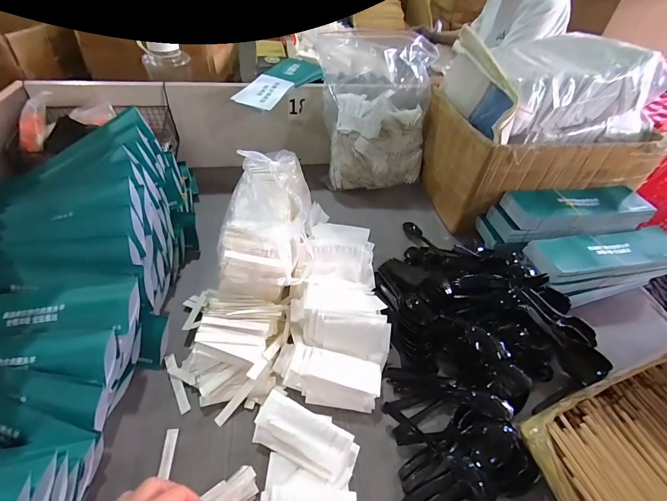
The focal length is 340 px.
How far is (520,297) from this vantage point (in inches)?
19.86

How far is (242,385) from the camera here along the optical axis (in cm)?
46.1

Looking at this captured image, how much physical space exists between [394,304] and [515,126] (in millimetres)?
382

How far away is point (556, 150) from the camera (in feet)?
2.015

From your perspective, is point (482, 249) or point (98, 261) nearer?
point (98, 261)

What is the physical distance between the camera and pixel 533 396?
0.485 metres

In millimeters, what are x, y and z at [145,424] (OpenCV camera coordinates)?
(-242, 225, 435)

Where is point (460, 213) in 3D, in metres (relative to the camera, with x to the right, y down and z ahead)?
(0.265, -0.077, 0.703)

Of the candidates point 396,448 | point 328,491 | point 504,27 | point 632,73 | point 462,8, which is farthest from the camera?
point 462,8

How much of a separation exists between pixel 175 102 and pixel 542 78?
0.719 meters

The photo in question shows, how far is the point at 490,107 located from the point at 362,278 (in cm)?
40.2

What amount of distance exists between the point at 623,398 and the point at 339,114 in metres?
0.688

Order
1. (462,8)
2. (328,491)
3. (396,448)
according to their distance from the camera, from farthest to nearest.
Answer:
(462,8), (396,448), (328,491)

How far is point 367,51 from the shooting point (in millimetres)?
1270

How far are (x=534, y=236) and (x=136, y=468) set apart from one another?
71.4cm

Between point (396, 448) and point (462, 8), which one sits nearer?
point (396, 448)

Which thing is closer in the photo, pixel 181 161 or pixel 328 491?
pixel 328 491

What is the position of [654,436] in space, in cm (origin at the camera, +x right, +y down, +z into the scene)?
(39.5, 22.8, 41.5)

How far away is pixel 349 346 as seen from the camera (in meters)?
0.502

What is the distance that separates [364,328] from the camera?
0.499 m

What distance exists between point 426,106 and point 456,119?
12.9cm

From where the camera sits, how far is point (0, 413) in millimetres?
398

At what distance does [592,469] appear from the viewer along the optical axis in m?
0.384
